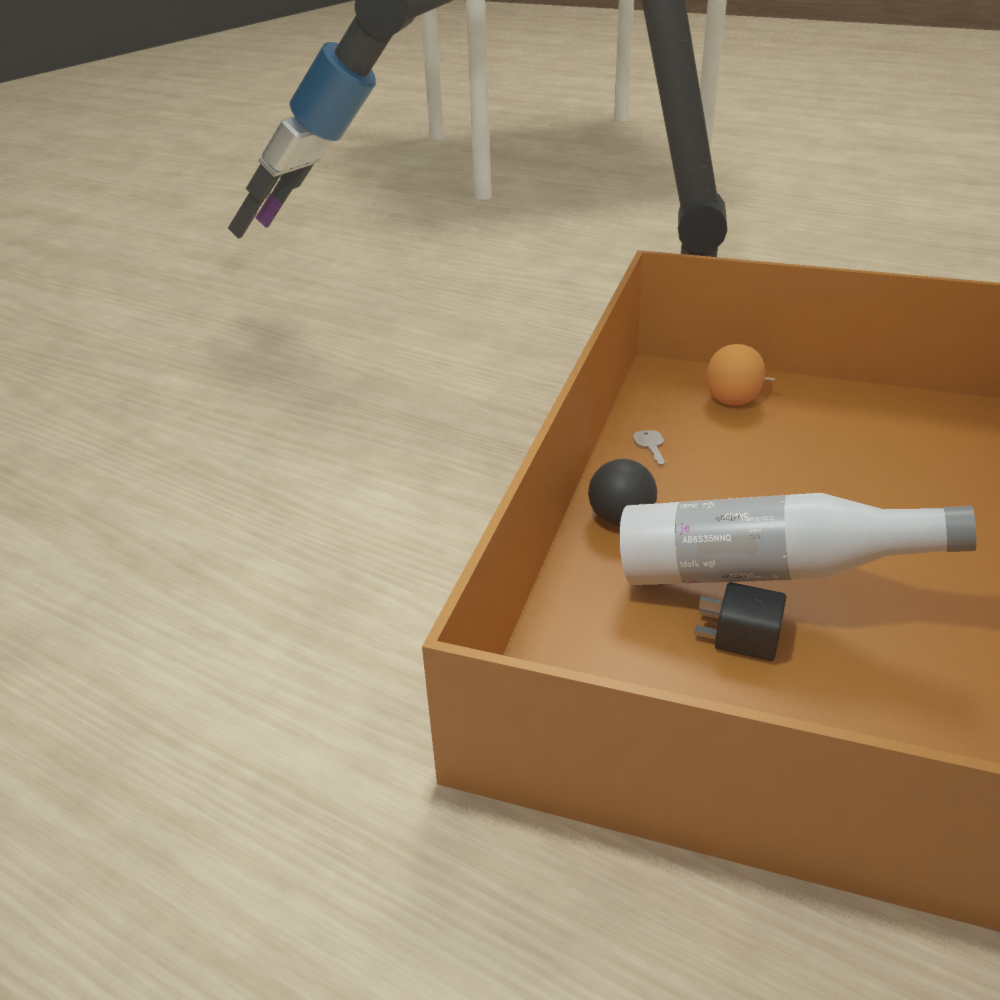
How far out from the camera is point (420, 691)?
0.629 meters

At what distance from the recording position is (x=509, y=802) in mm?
554

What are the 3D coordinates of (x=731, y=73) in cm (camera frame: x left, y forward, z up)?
(-54.9, 216.5, 101.1)

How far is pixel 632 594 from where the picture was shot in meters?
0.698

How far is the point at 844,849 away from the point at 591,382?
1.443ft

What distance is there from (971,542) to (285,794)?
1.524 ft

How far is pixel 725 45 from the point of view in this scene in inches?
96.13

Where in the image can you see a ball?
(620, 489)

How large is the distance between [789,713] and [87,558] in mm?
562

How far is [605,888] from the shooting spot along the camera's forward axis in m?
0.508

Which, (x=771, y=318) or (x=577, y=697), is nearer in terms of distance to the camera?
(x=577, y=697)

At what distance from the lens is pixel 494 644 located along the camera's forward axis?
0.623 m

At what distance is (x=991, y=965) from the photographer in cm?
46.9

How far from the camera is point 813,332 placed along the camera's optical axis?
93.9 cm

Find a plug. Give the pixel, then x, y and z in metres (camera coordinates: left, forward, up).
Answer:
(745, 620), at (-0.168, 0.623, -0.082)

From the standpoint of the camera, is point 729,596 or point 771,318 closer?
point 729,596

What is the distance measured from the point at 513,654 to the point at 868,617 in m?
0.263

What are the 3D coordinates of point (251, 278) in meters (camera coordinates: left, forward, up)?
(0.335, 1.232, 0.299)

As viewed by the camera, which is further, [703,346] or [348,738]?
[703,346]
